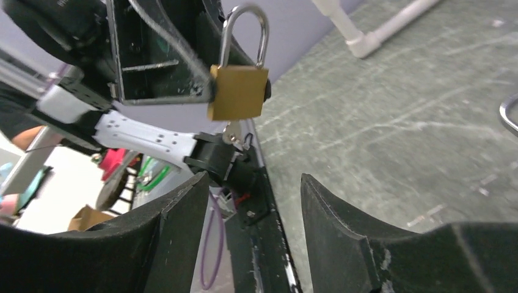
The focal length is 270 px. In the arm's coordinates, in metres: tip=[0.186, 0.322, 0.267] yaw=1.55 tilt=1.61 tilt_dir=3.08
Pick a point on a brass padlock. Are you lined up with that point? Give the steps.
Brass padlock: at (242, 80)
Going straight down, the gripper lands at: (410, 283)
Gap right in the image ≈ 0.019 m (as if seen from straight overhead; perspective puts the point's pixel left of the landing spot)
Gap up in the image ≈ 0.042 m
Image right, in the arm's axes = (cos(yaw), sin(yaw)) = (cos(1.55), sin(1.55)) = (0.021, 1.000)
Image up, in the arm's axes = (-sin(yaw), cos(yaw)) = (-1.000, 0.021)
Move = gap right × image right + gap up × image up = 0.019 × (0.021, 1.000) + 0.042 × (-1.000, 0.021) = (-0.042, 0.020) m
Target = tip + move = (0.186, 0.322) + (-0.042, 0.020) = (0.144, 0.342) m
Distance to move = √((-0.042)² + 0.020²) = 0.047 m
Lined up (within 0.02 m)? 0.047 ≥ 0.02, so no
